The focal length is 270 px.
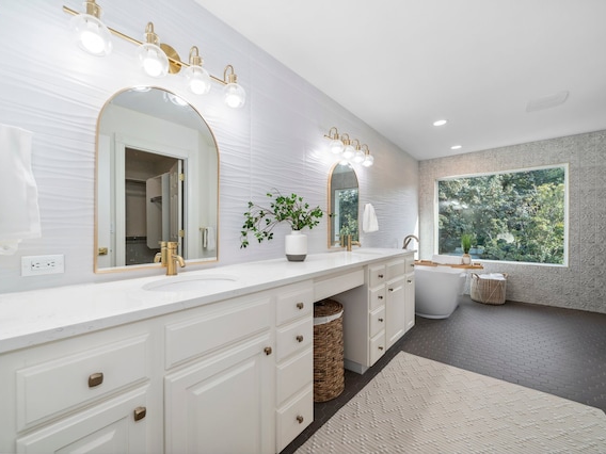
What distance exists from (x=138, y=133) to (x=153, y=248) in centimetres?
61

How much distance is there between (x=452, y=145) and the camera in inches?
174

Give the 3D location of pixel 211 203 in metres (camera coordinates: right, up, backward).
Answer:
(-0.58, 0.15, -1.70)

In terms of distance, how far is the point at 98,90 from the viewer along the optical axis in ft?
4.06

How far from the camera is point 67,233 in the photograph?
1140mm

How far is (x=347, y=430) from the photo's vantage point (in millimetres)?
1575

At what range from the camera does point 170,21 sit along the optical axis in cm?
151

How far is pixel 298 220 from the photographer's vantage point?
2.07 m

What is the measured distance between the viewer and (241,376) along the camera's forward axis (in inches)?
44.0

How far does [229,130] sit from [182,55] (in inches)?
18.9

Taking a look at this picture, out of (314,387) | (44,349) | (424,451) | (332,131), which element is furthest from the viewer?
(332,131)

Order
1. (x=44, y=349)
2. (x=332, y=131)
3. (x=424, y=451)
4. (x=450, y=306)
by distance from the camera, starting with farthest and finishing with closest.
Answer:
(x=450, y=306) > (x=332, y=131) > (x=424, y=451) > (x=44, y=349)

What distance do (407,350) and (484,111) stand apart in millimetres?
2738

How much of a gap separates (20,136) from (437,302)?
12.6 ft

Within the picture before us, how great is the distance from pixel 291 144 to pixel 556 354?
3.04 metres

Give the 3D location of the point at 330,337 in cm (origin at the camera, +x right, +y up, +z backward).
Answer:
(18, -73, -183)

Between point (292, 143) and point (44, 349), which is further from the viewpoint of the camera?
point (292, 143)

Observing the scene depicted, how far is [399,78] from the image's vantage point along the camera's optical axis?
2487mm

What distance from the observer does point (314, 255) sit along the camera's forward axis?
2528 mm

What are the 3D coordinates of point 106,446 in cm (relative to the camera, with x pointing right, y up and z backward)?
(-55, -61, -74)

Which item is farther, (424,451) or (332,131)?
(332,131)

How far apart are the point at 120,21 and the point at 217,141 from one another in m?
0.72

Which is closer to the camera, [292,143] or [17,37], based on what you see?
[17,37]
